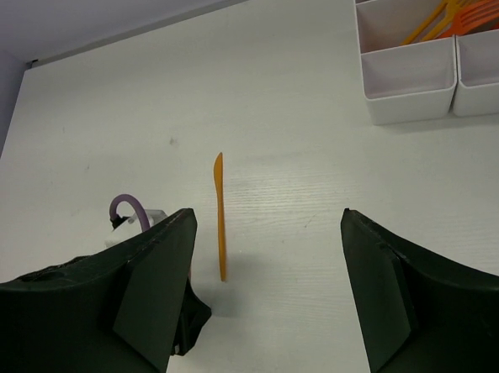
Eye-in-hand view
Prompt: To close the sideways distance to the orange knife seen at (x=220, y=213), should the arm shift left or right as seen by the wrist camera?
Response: left

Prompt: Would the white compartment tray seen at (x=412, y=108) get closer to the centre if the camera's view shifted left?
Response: no

